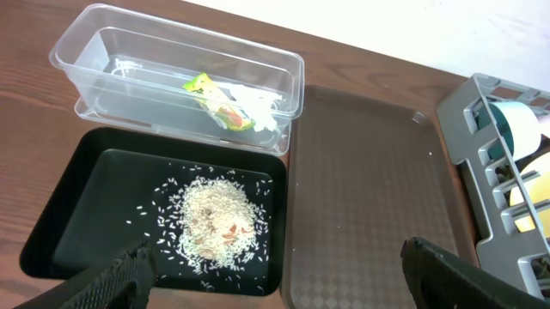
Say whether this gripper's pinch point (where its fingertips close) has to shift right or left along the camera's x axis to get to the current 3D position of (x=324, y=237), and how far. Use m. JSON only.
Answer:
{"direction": "right", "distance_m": 0.069}

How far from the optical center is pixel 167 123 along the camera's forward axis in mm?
419

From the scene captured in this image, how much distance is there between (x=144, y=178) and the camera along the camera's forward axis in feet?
1.258

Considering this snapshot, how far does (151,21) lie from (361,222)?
43.7 cm

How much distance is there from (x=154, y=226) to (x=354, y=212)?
287 mm

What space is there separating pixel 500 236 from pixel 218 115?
457mm

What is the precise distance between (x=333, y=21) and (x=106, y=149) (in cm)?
51.6

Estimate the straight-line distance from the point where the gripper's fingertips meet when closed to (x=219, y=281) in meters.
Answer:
0.280

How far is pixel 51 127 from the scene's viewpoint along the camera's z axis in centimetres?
39.4

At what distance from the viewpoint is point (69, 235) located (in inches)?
12.88

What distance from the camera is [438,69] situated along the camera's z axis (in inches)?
27.30

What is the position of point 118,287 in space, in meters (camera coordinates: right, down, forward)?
(-0.043, 0.036, 0.076)

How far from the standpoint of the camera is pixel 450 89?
66.5 centimetres

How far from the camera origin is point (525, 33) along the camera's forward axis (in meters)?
0.600

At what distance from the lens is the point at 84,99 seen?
15.23 inches

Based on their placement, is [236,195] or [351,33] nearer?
[236,195]

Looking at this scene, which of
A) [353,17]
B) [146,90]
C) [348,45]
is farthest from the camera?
[348,45]

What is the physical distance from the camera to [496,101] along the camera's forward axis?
56.0 cm

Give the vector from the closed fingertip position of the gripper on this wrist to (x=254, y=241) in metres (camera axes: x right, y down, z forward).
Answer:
(-0.029, 0.082, 0.278)

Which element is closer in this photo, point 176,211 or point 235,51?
point 176,211

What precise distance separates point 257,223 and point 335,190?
139 millimetres

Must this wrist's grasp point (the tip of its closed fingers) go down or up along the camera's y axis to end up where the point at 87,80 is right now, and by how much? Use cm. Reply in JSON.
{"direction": "up", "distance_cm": 12.8}

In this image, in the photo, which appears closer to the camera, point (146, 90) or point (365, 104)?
point (146, 90)

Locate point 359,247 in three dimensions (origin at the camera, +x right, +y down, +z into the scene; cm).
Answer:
(12.0, 13.5, 40.4)

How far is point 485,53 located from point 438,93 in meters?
0.149

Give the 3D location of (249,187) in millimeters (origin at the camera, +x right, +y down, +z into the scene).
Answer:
(-41, 48, 413)

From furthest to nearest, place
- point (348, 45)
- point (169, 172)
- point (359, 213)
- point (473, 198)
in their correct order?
1. point (348, 45)
2. point (473, 198)
3. point (359, 213)
4. point (169, 172)
